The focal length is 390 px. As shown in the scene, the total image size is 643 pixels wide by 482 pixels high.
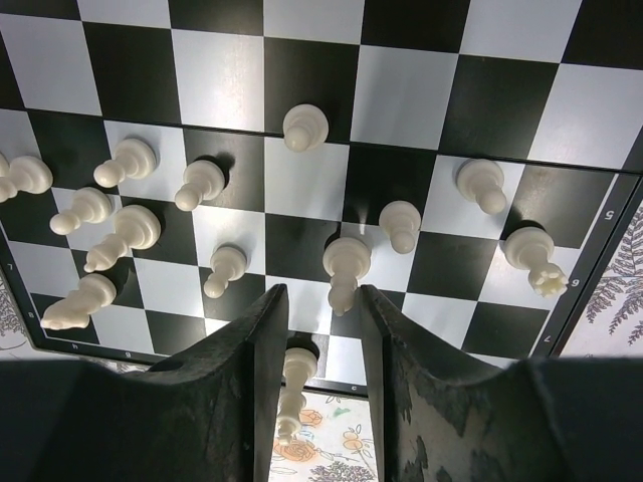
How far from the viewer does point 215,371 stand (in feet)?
0.23

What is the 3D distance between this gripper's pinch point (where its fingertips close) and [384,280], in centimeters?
3.6

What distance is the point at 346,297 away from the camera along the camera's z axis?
0.468 ft

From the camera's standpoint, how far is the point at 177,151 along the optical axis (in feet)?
0.50

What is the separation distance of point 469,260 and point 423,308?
0.03 m

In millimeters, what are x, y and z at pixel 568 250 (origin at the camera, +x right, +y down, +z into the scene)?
(97, 2, 155)

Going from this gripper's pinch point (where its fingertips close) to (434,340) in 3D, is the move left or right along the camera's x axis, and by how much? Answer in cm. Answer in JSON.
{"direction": "right", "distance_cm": 2.7}

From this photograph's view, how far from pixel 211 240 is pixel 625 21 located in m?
0.16

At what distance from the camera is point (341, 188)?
0.15 meters

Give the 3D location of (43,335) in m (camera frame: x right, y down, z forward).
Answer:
(-0.160, 0.051, 0.220)

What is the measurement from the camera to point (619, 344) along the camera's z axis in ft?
0.64

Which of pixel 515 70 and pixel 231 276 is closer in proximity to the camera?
pixel 515 70

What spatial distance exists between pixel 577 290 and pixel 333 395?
0.13m

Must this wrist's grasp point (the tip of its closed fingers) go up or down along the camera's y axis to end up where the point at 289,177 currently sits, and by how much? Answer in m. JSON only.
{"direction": "up", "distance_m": 0.046}

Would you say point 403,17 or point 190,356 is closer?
point 190,356

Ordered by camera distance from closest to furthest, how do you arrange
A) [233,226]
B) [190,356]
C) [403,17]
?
[190,356]
[403,17]
[233,226]

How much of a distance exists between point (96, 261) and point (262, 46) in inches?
3.80

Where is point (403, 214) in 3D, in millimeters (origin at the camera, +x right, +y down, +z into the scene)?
(29, -12, 148)

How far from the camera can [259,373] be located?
8.8 centimetres

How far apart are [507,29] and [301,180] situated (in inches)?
3.30

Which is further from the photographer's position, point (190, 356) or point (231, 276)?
point (231, 276)

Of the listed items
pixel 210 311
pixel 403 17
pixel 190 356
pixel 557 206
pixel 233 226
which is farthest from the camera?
pixel 210 311

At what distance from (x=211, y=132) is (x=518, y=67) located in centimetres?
10.8

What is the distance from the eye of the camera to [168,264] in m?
0.18

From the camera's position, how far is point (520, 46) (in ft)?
0.40

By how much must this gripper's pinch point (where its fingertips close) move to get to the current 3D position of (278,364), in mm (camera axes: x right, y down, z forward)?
(-13, 17, -28)

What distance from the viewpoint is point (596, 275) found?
0.528 feet
